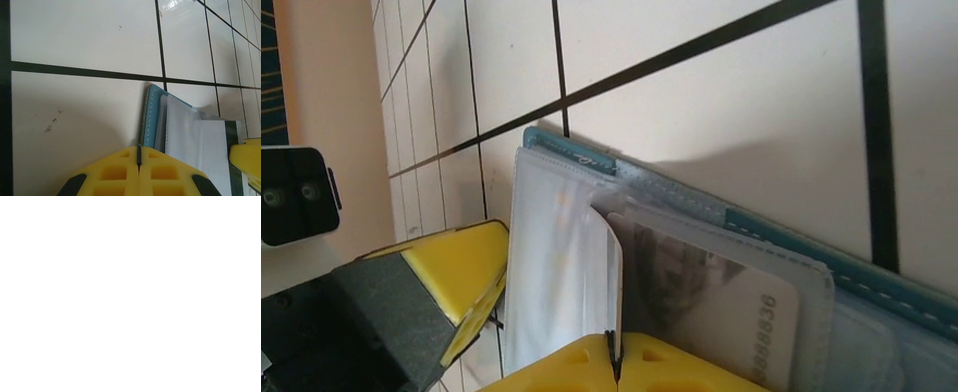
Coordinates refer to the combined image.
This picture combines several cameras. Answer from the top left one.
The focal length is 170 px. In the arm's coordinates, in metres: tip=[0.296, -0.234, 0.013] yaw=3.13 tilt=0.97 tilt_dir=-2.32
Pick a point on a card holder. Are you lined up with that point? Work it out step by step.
Card holder: pixel (152, 119)
Where the gripper would land if lowered straight down: (128, 154)
Error right in the picture ≈ 0.017 m
Error up in the picture ≈ 0.020 m
Picture right, in the arm's axes = (cos(yaw), sin(yaw)) = (cos(3.13), sin(3.13)) = (-1.000, 0.012)
Picture up, in the arm's axes = (-sin(yaw), cos(yaw)) = (-0.012, -1.000)
Move = error right * picture right + error up * picture up = 0.017 * (-1.000, 0.012) + 0.020 * (-0.012, -1.000) = (-0.017, -0.020) m
Target = tip + move = (0.296, -0.234) + (-0.017, -0.020) = (0.279, -0.254) m
Length of the move = sqrt((-0.017)^2 + (-0.020)^2) = 0.026 m
Lined up (within 0.02 m)? 0.026 >= 0.02, so no
